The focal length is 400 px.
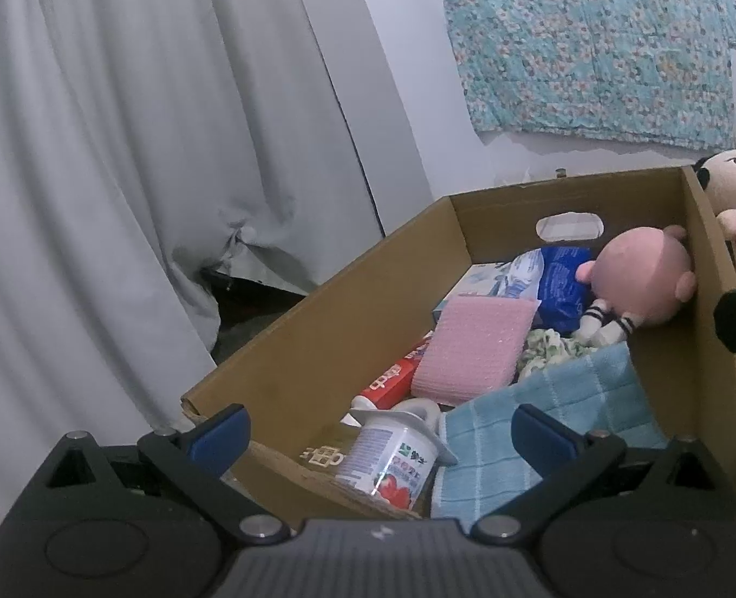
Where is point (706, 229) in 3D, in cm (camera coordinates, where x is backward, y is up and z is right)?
(-18.1, 4.7, 20.5)

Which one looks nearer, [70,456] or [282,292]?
[70,456]

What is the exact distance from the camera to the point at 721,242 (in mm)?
166

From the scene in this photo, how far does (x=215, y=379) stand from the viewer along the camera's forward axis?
22.8cm

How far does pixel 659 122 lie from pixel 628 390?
5.295 feet

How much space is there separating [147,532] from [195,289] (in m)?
1.318

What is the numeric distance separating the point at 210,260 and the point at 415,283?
1.080 meters

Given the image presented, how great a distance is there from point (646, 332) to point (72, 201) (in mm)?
1032

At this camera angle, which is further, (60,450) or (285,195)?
(285,195)

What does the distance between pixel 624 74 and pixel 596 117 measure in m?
0.239

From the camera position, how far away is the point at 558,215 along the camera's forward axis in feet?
1.333

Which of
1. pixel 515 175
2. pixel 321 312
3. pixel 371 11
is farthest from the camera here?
pixel 515 175

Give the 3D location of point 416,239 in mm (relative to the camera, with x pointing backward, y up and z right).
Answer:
(-398, 59, 48)

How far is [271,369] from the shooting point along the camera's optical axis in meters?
0.260

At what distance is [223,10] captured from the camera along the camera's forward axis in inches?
41.32

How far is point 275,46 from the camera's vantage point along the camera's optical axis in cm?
117.0

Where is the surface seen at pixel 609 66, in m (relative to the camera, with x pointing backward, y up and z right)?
(-1.214, 0.948, 0.943)

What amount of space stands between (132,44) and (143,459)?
4.283 feet

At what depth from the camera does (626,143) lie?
134.5 centimetres

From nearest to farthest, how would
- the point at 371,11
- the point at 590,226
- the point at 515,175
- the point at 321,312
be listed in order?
the point at 321,312 < the point at 590,226 < the point at 371,11 < the point at 515,175

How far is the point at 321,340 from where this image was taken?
11.60 inches

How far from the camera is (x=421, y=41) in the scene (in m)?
1.328

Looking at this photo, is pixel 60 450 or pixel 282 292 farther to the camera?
pixel 282 292
